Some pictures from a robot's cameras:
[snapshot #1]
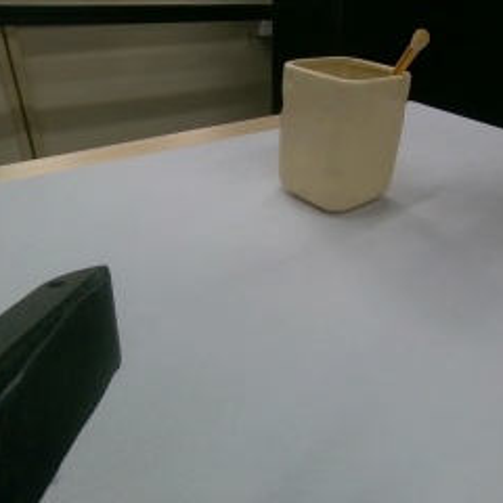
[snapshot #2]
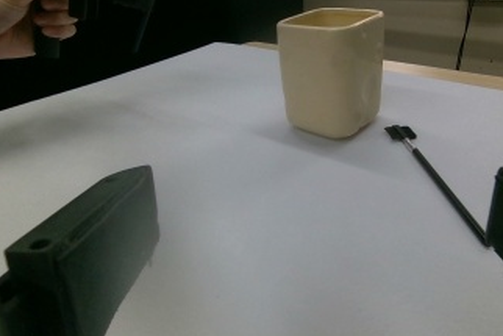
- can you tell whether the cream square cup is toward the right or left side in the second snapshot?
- right
